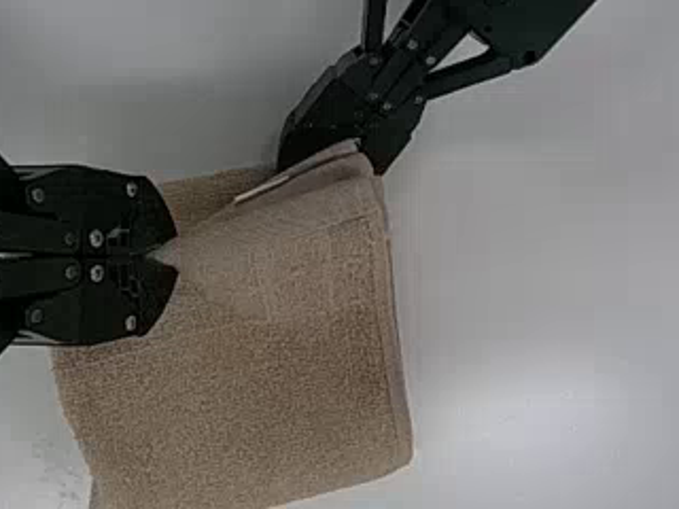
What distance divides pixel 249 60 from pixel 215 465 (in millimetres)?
217

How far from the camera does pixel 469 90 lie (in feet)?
0.927

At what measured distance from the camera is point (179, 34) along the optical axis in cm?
23.9

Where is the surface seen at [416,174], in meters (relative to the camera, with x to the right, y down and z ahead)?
(0.047, -0.049, 0.284)

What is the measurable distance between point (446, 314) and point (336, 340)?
9.8 cm

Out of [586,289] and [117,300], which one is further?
[586,289]

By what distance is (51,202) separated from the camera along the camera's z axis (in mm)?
141

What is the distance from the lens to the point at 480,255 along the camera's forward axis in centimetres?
30.5

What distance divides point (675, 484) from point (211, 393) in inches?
15.90

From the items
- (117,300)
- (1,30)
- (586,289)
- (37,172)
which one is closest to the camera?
(37,172)

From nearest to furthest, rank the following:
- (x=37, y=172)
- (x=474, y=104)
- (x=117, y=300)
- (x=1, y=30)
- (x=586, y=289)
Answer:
(x=37, y=172)
(x=117, y=300)
(x=1, y=30)
(x=474, y=104)
(x=586, y=289)

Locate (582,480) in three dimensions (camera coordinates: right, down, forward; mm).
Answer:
(192, 179, 365)

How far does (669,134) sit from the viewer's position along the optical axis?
32.4cm

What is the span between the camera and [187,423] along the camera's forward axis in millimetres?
230

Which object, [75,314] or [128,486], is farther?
[128,486]

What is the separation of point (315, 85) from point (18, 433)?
0.252 meters

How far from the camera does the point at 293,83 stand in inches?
10.14

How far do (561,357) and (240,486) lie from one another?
238mm

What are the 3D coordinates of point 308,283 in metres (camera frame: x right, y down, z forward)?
(-0.015, 0.014, 0.226)

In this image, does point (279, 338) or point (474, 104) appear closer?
point (279, 338)

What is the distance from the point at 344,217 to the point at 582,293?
0.690 feet

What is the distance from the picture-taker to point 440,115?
0.921ft

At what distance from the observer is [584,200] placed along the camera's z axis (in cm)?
31.6
